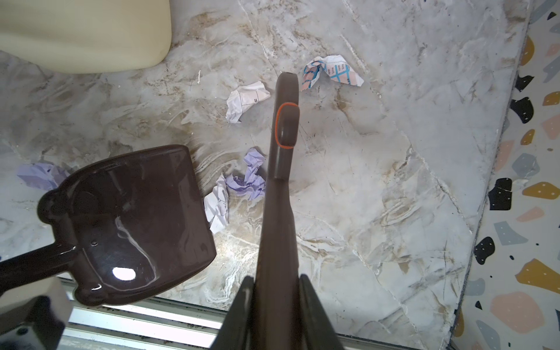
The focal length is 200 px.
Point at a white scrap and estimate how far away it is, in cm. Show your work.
Position in the image: (248, 95)
Opposite edges: (226, 114), (263, 84)
Size in pixels = sqrt((263 - 226)^2 + (114 - 84)^2) = 48 px
Actual size ≈ 6.9 cm
Distance from the camera = focal length * actual size / size in pixels = 200 * 6.9 / 48 = 28.8 cm
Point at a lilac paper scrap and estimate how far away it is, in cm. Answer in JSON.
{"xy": [43, 176], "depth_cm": 26.8}
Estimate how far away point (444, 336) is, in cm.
32.7
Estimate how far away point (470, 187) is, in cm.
32.3
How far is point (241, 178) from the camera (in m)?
0.29
